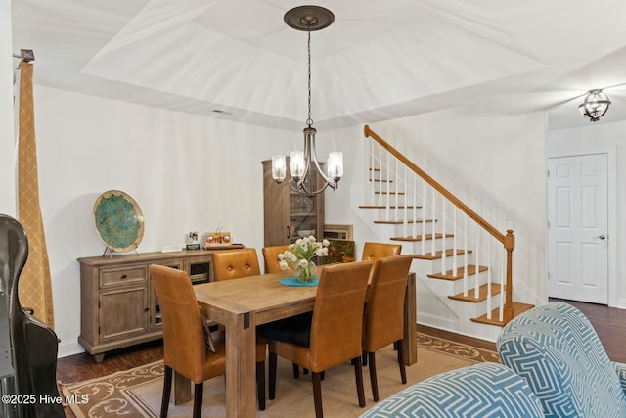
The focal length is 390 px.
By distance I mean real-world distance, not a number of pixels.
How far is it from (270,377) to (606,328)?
3854 mm

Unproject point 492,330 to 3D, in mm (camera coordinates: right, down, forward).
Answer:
(1803, 1218, 3932)

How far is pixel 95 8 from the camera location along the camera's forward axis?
83.7 inches

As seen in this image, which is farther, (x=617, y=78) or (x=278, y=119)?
(x=278, y=119)

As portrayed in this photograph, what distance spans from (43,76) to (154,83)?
0.85 m

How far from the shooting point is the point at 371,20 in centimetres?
344

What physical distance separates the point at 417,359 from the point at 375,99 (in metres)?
2.68

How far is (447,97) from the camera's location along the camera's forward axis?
391cm

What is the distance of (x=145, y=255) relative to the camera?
3.76 meters

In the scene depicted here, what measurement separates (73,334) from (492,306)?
4.32 metres

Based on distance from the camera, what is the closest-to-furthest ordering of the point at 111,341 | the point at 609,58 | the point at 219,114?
the point at 609,58
the point at 111,341
the point at 219,114

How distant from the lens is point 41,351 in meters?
1.50

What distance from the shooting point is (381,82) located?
13.7 ft

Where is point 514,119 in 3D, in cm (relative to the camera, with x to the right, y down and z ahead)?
(244, -108, 476)

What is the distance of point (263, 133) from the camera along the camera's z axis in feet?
16.9

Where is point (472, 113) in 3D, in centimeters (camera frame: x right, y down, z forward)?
(197, -118, 482)

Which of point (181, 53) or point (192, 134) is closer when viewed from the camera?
point (181, 53)

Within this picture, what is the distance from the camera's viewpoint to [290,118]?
4.74 meters

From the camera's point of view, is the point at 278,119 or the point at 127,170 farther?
the point at 278,119

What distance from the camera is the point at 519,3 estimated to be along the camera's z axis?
2461 mm

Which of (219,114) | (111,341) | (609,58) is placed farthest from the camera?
(219,114)

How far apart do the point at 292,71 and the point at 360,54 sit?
0.81 meters

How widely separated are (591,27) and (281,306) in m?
2.69
